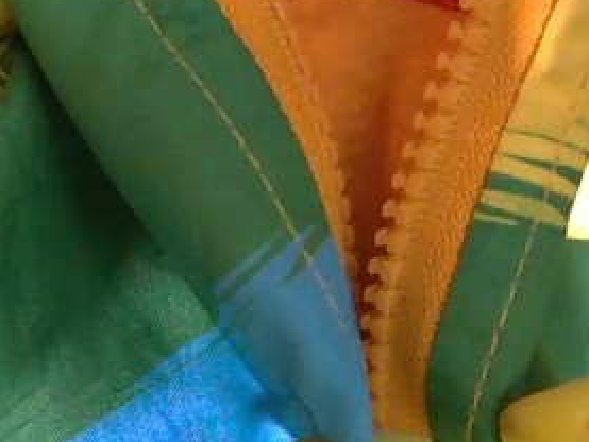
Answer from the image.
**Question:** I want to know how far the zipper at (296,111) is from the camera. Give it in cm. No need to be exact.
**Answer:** 8 centimetres

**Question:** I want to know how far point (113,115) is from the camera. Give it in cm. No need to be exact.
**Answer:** 8 centimetres

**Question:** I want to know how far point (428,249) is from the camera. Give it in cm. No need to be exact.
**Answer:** 9 centimetres

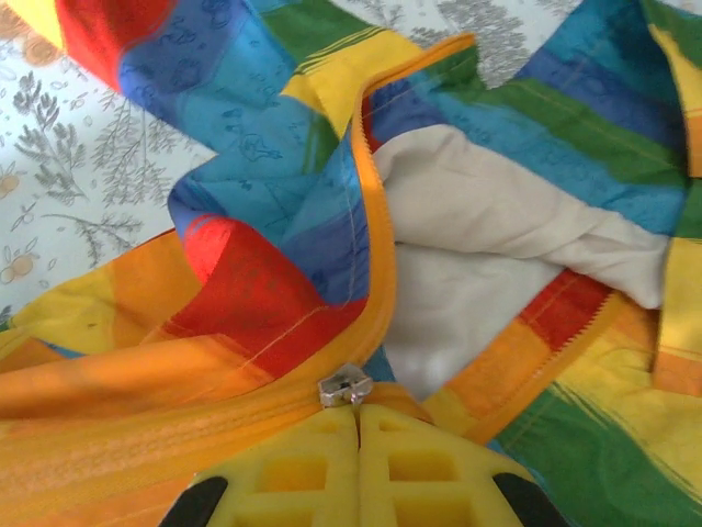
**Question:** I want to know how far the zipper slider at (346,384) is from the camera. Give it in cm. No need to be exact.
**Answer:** 10 centimetres

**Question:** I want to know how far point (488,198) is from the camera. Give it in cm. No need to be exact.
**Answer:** 23 centimetres

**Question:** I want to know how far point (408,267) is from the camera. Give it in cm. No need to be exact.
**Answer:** 23 centimetres

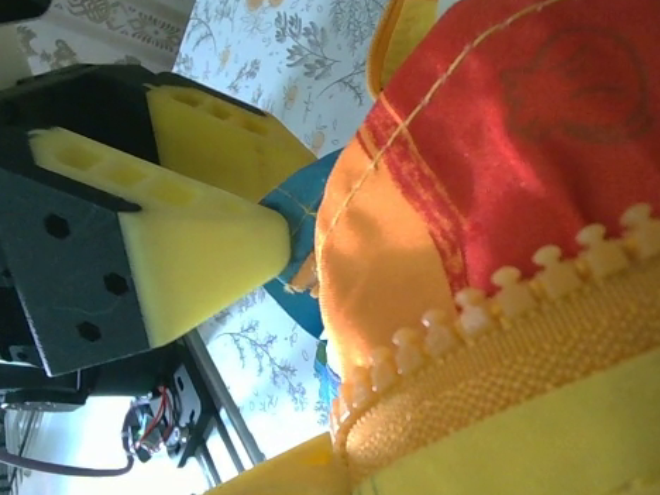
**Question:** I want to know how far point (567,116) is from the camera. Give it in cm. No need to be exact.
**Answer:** 7 centimetres

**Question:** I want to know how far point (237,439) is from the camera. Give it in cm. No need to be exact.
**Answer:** 39 centimetres

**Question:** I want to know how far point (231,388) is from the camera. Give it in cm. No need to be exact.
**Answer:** 41 centimetres

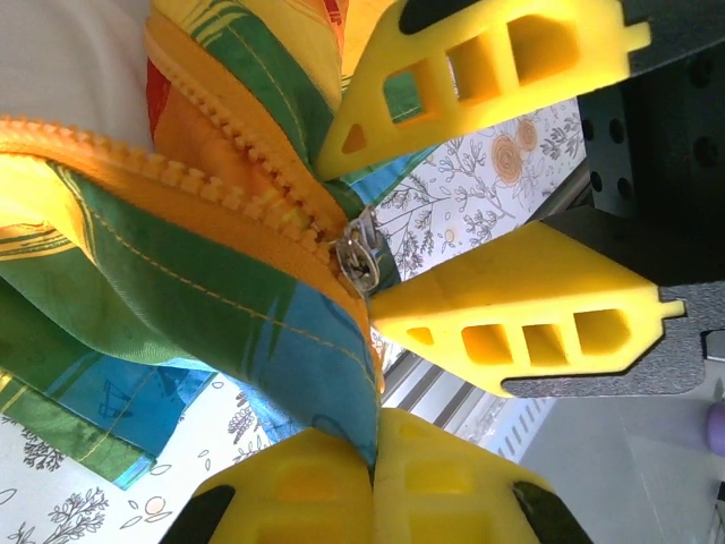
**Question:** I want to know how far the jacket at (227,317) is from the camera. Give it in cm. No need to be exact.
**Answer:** 7 centimetres

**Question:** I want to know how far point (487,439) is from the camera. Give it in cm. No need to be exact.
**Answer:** 31 centimetres

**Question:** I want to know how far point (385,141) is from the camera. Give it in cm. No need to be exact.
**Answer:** 8 centimetres

